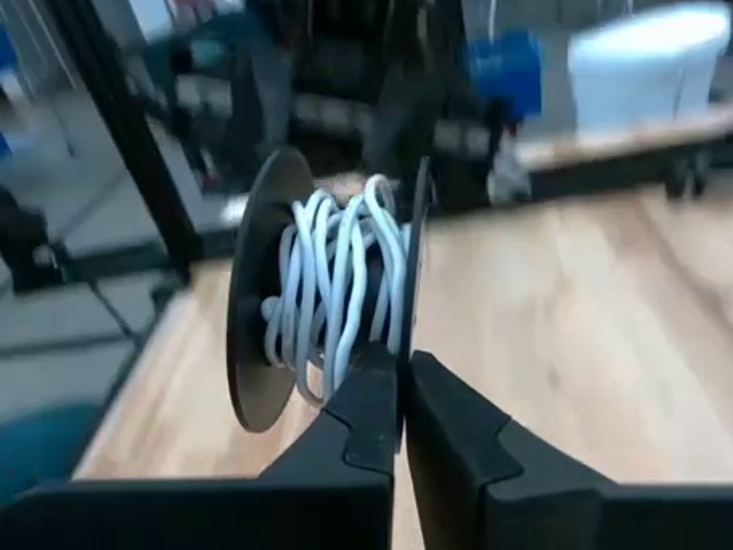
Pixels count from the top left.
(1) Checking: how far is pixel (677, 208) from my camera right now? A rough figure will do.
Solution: Seen from the camera, pixel (677, 208) lies at a depth of 55 cm.
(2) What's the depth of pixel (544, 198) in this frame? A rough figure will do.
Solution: In this image, the depth of pixel (544, 198) is roughly 61 cm.
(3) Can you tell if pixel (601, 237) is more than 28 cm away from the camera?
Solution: yes
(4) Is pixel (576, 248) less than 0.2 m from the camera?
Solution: no
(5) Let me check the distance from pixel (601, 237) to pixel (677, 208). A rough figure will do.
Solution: The distance of pixel (601, 237) from pixel (677, 208) is about 9 cm.
